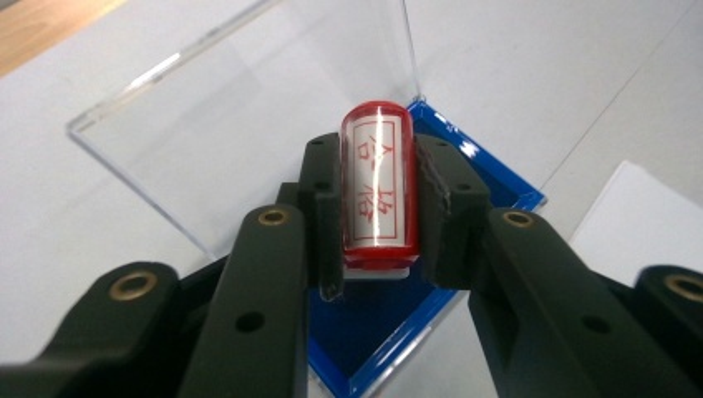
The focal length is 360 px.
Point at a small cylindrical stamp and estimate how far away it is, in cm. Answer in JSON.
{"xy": [378, 186], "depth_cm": 10.0}
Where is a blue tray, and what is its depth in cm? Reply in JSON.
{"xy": [370, 327], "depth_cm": 15.4}
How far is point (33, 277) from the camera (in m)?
0.18
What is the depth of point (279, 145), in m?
0.20
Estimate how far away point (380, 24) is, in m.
0.18
